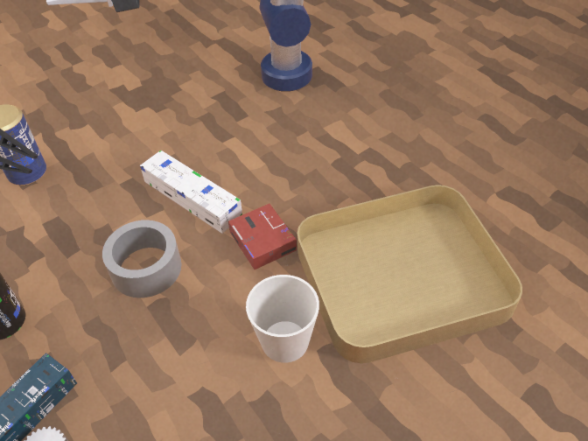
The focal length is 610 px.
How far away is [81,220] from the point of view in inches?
37.16

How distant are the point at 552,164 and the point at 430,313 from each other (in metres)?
0.37

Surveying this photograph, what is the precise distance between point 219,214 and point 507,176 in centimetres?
46.4

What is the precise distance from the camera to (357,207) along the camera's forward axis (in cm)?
89.9

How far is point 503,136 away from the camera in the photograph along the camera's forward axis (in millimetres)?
1045

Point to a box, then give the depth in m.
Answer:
[192, 191], 0.925 m

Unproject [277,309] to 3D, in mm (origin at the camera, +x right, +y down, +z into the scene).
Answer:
(-21, 116, 795)

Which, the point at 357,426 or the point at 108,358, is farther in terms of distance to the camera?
the point at 108,358

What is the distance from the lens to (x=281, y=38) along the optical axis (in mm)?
1057

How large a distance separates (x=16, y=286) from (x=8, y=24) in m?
0.73

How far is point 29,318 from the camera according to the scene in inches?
32.64

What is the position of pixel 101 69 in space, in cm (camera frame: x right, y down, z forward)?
(-38.2, -30.1, 120.2)

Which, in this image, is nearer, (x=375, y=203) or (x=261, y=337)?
(x=261, y=337)

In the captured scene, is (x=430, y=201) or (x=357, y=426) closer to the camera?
(x=357, y=426)

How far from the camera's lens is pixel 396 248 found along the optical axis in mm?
890

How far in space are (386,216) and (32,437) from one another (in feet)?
1.85

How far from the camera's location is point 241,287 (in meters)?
0.85

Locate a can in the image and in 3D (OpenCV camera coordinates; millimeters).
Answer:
(22, 133), at (-421, -135, 933)

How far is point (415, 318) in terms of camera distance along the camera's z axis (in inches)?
31.98
